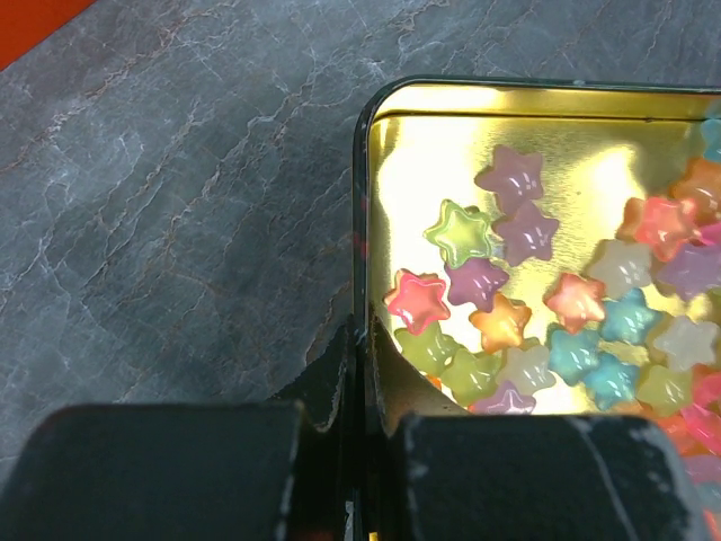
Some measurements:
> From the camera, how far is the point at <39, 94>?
about 18.0 cm
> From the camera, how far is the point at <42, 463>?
about 3.2 cm
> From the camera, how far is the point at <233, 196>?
about 19.5 cm
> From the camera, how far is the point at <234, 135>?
about 19.6 cm
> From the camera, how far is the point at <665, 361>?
about 16.1 cm
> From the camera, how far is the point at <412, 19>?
about 21.6 cm
